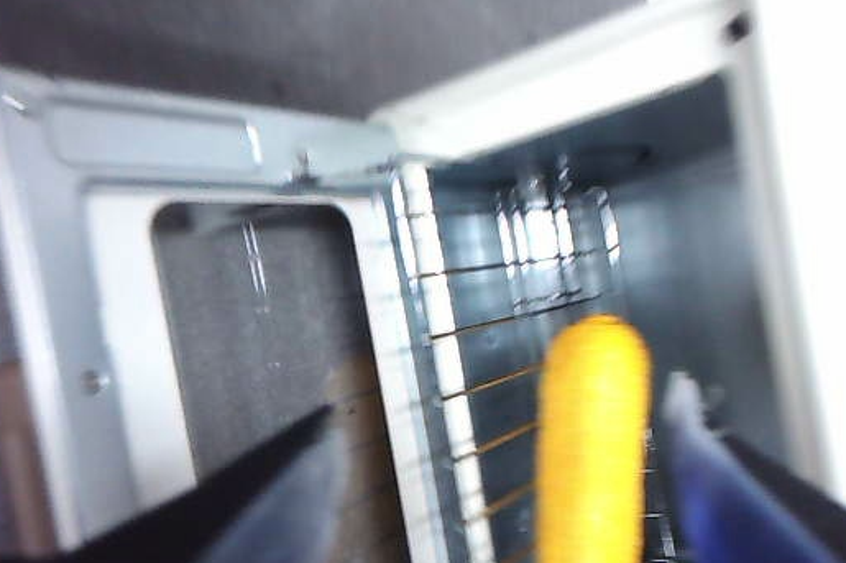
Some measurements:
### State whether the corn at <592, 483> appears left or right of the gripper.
Right, that's it.

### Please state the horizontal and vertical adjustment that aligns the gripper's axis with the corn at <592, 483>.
It's 3.1 centimeters to the right and 10.9 centimeters down in the gripper's frame.

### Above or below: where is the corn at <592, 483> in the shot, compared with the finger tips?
The corn at <592, 483> appears below the finger tips in the shot.

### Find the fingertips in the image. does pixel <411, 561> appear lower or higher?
In the image, pixel <411, 561> appears lower than the fingertips.

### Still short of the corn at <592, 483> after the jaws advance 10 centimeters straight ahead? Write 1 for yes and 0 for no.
1

